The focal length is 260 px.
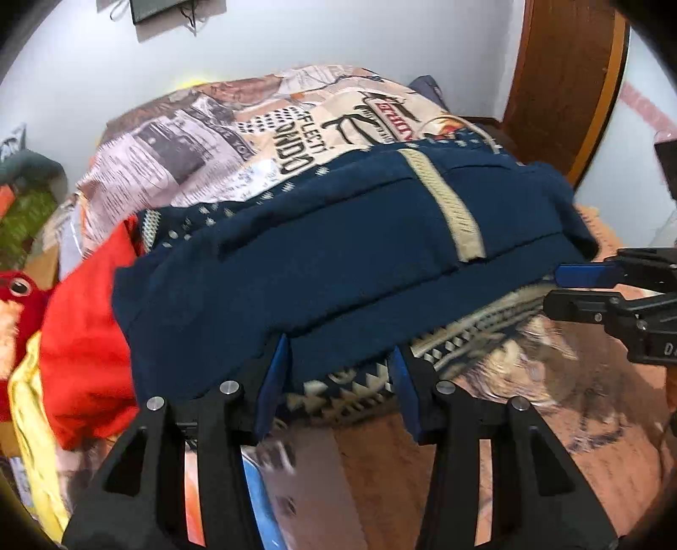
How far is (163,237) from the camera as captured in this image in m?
0.191

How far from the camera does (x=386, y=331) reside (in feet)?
0.360

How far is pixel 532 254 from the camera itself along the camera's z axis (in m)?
0.124

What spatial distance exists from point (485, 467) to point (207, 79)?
1.385m

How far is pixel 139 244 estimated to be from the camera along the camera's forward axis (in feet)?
0.620

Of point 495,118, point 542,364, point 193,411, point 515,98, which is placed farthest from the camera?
point 495,118

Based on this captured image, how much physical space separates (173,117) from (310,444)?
506mm

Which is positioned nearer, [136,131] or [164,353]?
[164,353]

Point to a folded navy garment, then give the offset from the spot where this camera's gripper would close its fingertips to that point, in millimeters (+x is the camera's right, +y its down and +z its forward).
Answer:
(339,254), offset (0, -44, -11)

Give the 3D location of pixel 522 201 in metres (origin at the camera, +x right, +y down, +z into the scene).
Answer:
(0.117, -0.047, 0.131)

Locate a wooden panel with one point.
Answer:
(563,85)

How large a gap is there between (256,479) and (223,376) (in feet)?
0.276

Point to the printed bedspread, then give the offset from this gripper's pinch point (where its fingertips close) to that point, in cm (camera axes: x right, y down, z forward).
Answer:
(254, 127), offset (-14.9, -29.3, 25.8)

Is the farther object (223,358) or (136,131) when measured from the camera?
(136,131)

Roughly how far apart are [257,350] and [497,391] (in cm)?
14.9

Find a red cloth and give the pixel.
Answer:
(85, 330)

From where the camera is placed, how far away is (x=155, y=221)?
193 mm

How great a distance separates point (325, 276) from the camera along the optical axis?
4.56 inches

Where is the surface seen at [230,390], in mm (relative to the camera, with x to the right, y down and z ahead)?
(-34, 36, 70)

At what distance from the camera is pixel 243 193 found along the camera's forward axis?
0.315 meters

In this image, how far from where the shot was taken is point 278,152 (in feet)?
1.120
